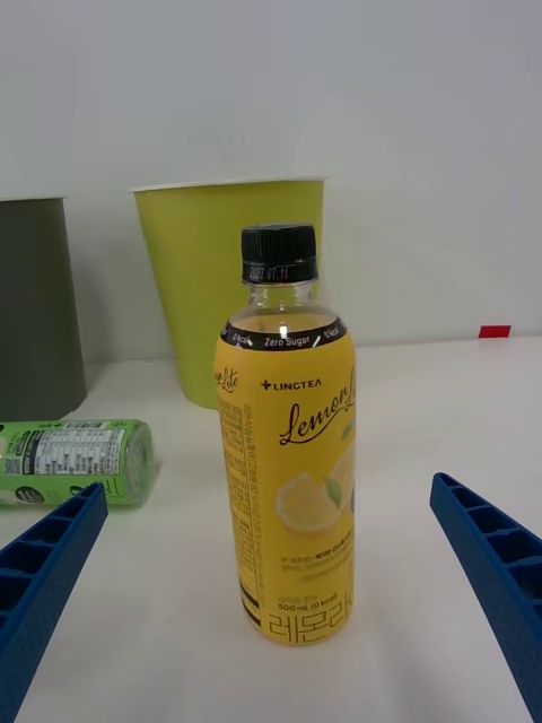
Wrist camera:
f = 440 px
Prompt: narrower than 4 centimetres, the yellow bottle at (287, 446)? Reply YES or NO.
Response: NO

Prompt: Estimate how far from the lens the yellow bottle at (287, 446) is. Tell me briefly.
Response: The depth of the yellow bottle at (287, 446) is 18.1 centimetres.

